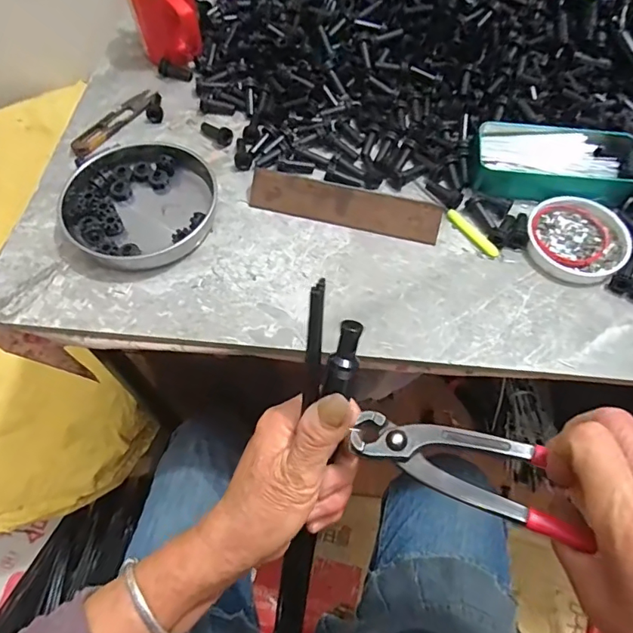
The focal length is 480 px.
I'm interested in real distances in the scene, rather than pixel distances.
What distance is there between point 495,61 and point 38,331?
0.555 m

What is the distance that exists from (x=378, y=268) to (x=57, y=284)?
0.953 ft

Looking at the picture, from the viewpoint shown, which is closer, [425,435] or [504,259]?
[425,435]

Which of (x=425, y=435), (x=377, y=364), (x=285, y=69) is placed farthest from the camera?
(x=285, y=69)

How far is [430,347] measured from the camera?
0.404 metres

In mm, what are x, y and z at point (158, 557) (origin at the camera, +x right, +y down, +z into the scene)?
(-93, 141, 283)

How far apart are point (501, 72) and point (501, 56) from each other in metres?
0.039

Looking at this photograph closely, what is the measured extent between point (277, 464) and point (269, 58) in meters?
0.479

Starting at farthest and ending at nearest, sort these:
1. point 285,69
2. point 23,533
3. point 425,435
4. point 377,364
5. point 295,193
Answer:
point 23,533 → point 285,69 → point 295,193 → point 377,364 → point 425,435

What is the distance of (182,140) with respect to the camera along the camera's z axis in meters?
0.525

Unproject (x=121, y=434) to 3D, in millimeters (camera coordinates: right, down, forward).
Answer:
(-338, 206, 840)

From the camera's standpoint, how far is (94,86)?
22.84 inches

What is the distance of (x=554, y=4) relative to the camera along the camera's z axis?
591mm

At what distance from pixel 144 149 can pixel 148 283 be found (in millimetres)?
156

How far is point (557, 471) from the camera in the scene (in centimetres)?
25.2

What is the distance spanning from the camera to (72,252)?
17.87 inches

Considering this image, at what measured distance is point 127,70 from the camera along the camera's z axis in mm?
599

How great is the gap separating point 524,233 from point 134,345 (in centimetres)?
36.9

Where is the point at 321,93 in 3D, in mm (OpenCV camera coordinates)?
(5, -249, 538)

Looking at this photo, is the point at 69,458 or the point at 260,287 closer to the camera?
the point at 260,287

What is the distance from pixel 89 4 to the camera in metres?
1.295

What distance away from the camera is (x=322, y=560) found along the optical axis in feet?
3.290

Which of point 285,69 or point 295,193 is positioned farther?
point 285,69
